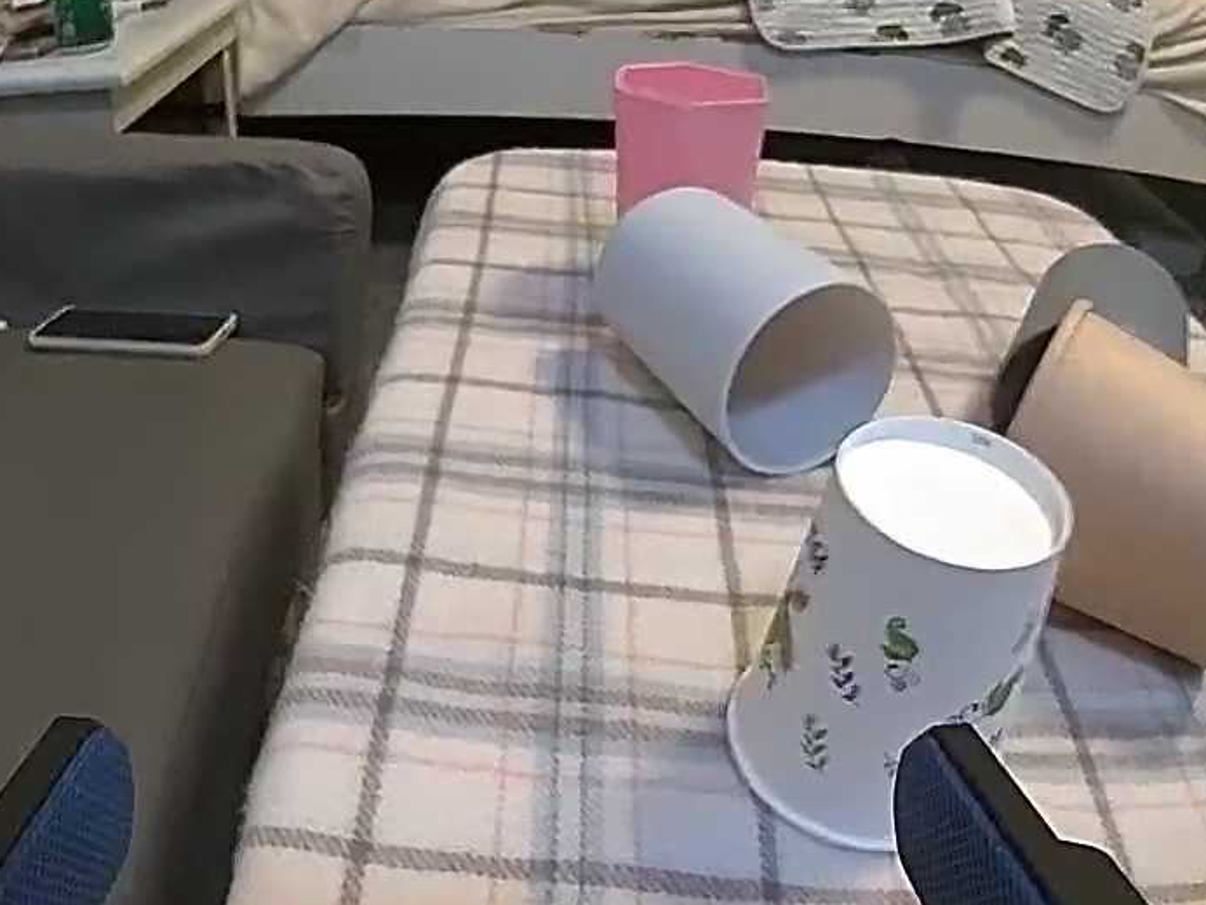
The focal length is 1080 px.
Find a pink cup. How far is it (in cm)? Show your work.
Pixel: (690, 127)
Opposite edges: (616, 140), (763, 140)
Apparent size = 763 - 616 = 147 px
Real size ≈ 5.9 cm
Distance from the camera = focal length × real size / apparent size = 1080 × 5.9 / 147 = 43.3 cm
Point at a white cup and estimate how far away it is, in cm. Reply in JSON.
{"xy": [931, 559], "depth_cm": 19.1}
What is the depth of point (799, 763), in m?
0.23
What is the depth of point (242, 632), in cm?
60.2
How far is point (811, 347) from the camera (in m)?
0.36
